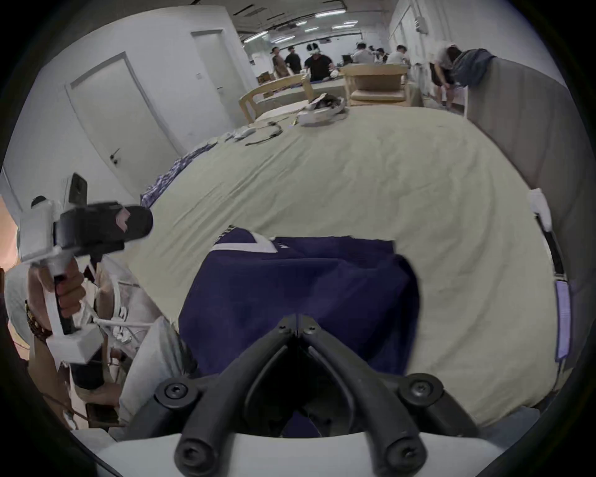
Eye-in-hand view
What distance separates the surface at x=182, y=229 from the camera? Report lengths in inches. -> 17.2 in.
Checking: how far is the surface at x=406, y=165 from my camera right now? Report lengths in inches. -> 13.1 in.
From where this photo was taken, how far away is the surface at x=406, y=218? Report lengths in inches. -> 10.1 in.
